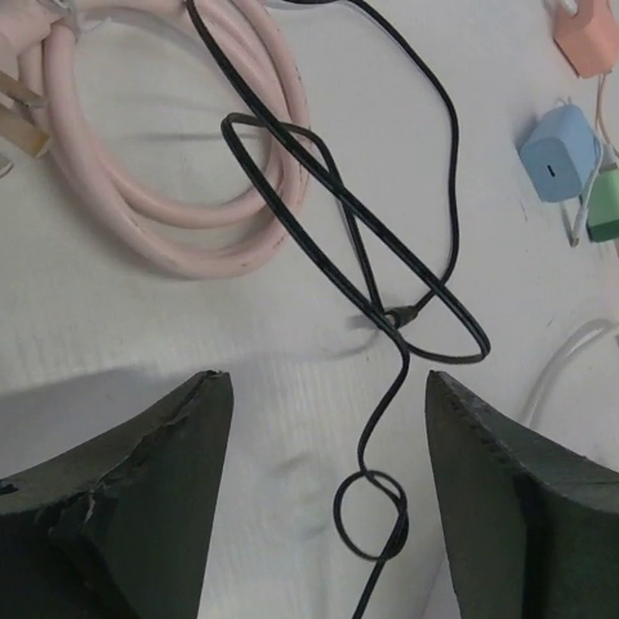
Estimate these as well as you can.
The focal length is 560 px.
check: width of the light blue charger at [561, 148] < 2.5in? Answer: Yes
Camera distance of the light blue charger at [561, 148]? Measure in inches. Answer: 11.9in
